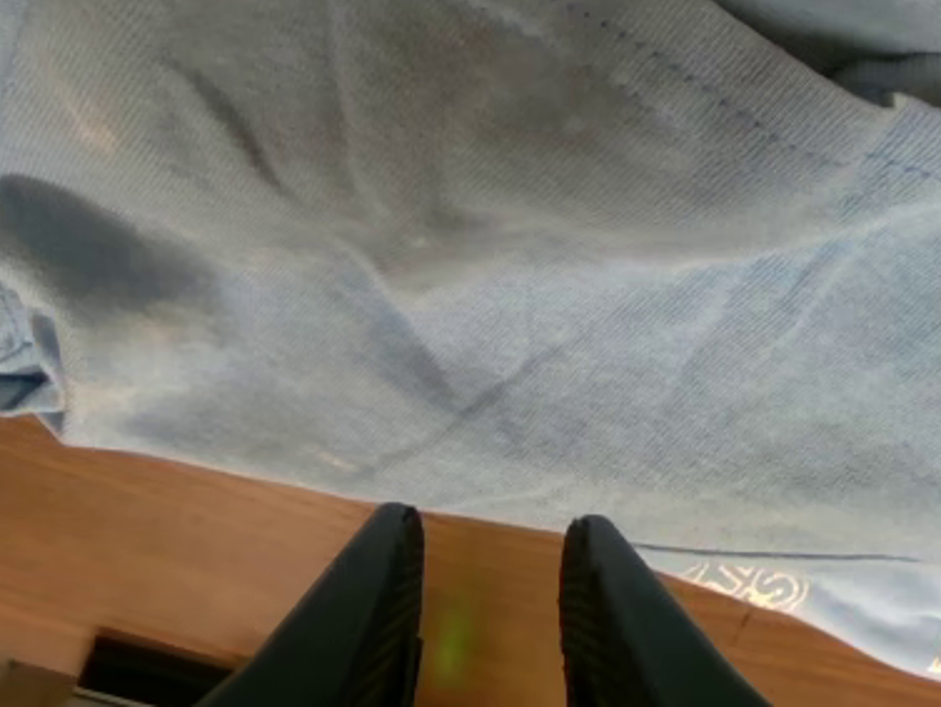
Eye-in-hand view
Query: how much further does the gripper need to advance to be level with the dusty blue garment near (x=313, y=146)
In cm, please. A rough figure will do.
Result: About 5 centimetres
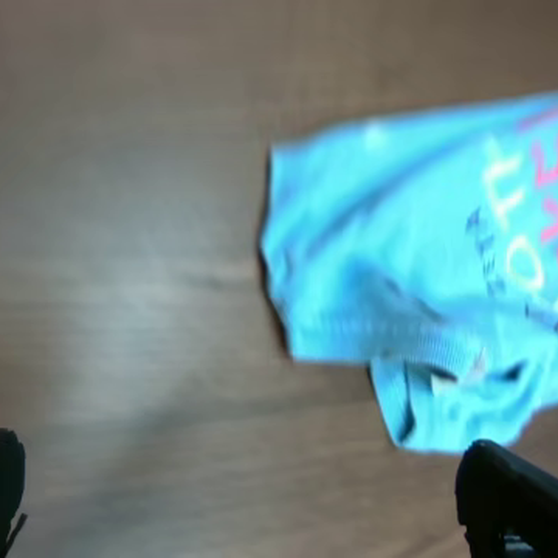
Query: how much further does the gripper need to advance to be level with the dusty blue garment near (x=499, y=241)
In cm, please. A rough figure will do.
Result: About 22 centimetres
